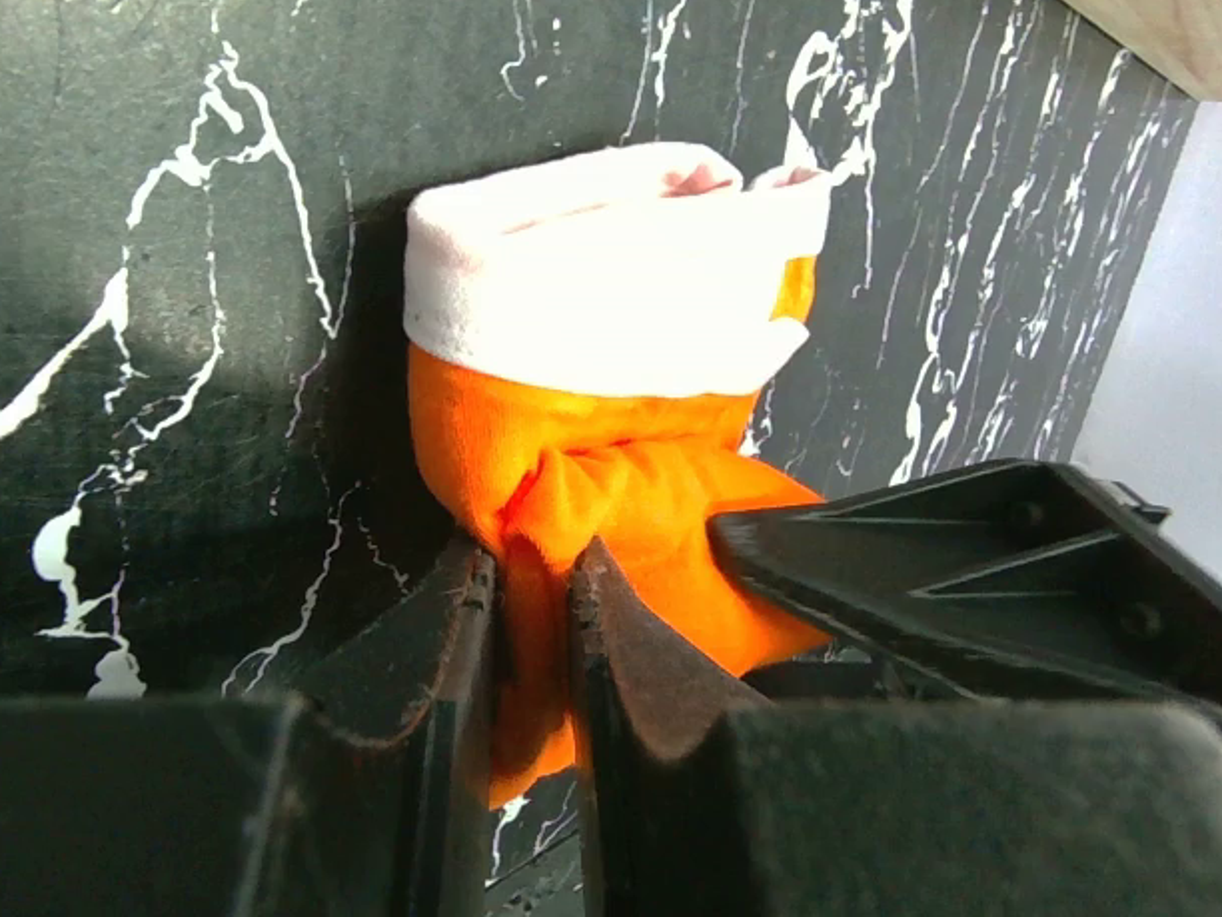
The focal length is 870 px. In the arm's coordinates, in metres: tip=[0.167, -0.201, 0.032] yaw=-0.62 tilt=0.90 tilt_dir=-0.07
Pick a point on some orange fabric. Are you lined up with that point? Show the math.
Orange fabric: at (558, 468)
Going straight down, the gripper lands at: (449, 506)
Offset right in the image ~ 0.000 m
Offset up in the image ~ 0.017 m
Image right, in the arm's axes = (cos(yaw), sin(yaw)) = (cos(-0.62), sin(-0.62)) = (0.814, -0.581)
Image up, in the arm's axes = (-sin(yaw), cos(yaw)) = (0.581, 0.814)
Move = offset right * image right + offset up * image up = 0.000 * (0.814, -0.581) + 0.017 * (0.581, 0.814) = (0.010, 0.014) m
Target = tip + move = (0.167, -0.201) + (0.010, 0.014) = (0.177, -0.187) m
Distance to move = sqrt(0.010**2 + 0.014**2) = 0.017 m
Lined up (within 0.02 m)? 0.017 < 0.02, so yes
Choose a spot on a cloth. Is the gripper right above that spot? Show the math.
Cloth: at (611, 288)
Going straight down, the gripper lands at: (449, 506)
Offset right in the image ~ 0.017 m
Offset up in the image ~ 0.043 m
Image right, in the arm's axes = (cos(yaw), sin(yaw)) = (cos(-0.62), sin(-0.62)) = (0.814, -0.581)
Image up, in the arm's axes = (-sin(yaw), cos(yaw)) = (0.581, 0.814)
Move = offset right * image right + offset up * image up = 0.017 * (0.814, -0.581) + 0.043 * (0.581, 0.814) = (0.039, 0.025) m
Target = tip + move = (0.167, -0.201) + (0.039, 0.025) = (0.206, -0.176) m
Distance to move = sqrt(0.039**2 + 0.025**2) = 0.046 m
Lined up (within 0.02 m)? 0.046 >= 0.02, so no
